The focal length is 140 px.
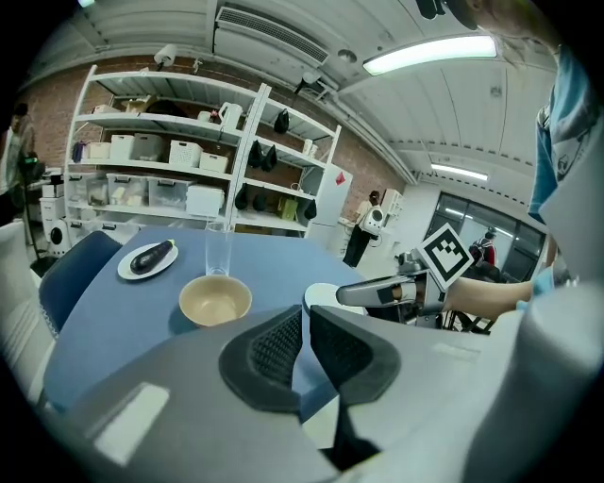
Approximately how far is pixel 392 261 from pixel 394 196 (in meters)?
1.804

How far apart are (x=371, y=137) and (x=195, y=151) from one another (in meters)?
2.713

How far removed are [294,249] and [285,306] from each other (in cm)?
33.1

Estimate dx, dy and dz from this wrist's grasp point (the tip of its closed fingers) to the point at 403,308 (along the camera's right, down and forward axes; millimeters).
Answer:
(139, 51, 65)

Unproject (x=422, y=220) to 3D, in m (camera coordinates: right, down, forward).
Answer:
(3.581, -0.544, 3.598)

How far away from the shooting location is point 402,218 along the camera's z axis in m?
4.052

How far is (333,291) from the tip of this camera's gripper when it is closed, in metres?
0.296

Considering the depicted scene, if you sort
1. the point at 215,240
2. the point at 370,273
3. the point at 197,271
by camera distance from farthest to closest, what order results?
the point at 370,273 > the point at 197,271 > the point at 215,240

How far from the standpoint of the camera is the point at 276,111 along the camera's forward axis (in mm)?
1209

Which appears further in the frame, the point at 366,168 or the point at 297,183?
the point at 366,168

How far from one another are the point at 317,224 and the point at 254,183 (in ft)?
3.265

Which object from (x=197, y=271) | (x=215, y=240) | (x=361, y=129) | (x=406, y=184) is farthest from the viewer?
(x=406, y=184)

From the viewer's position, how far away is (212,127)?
3.004 feet

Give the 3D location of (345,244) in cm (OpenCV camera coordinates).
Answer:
(77.5, 12.4, 259.8)

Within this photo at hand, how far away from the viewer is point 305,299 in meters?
0.314

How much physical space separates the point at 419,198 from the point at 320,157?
3604 millimetres

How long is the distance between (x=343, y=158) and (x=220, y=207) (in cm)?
230.6

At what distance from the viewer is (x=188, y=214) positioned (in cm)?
107.8

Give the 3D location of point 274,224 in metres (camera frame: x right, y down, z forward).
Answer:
(-0.344, -0.162, 1.605)

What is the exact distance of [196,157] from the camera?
103.9 cm

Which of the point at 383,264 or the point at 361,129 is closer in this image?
the point at 361,129

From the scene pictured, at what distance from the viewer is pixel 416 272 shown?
151 millimetres

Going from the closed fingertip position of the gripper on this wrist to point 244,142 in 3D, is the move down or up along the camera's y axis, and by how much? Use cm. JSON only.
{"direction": "up", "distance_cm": 92.5}

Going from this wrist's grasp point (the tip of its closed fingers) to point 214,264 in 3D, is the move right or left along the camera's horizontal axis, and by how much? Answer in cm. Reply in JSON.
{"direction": "left", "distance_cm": 19.6}

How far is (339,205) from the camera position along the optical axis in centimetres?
202.0

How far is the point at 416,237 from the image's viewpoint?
145.97 inches

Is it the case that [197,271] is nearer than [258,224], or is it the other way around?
[197,271]
